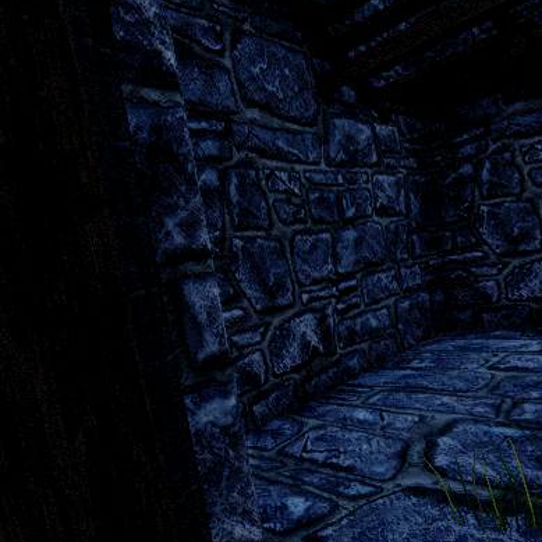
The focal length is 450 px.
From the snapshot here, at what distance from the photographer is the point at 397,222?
641 centimetres

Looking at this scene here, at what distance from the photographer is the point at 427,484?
270 centimetres

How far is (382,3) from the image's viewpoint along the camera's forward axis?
664cm

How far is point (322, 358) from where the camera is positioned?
193 inches

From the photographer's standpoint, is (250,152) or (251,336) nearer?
(251,336)

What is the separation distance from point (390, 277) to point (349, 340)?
1301 millimetres

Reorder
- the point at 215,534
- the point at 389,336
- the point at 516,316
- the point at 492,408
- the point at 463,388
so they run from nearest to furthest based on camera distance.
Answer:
the point at 215,534, the point at 492,408, the point at 463,388, the point at 389,336, the point at 516,316

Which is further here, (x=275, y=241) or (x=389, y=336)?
(x=389, y=336)

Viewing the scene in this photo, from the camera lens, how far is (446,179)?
6.98m

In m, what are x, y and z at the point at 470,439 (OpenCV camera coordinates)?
(1.46, 1.25, 3.24)

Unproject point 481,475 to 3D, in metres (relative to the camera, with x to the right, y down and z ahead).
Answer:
(1.31, 1.29, 2.72)

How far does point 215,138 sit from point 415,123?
395cm

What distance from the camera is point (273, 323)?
4.40m

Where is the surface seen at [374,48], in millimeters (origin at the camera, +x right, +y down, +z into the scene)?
(1006, -2162, 4809)

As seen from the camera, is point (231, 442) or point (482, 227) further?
point (482, 227)

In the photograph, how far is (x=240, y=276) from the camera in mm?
4149

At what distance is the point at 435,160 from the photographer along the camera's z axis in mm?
7020

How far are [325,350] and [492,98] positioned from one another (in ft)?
13.9

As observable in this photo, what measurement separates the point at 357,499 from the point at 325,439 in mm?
985

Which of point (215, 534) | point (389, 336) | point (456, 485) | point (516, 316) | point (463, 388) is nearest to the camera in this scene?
point (215, 534)

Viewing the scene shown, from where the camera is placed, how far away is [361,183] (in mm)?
5829

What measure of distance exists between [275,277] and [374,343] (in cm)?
194

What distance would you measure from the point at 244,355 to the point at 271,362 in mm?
362
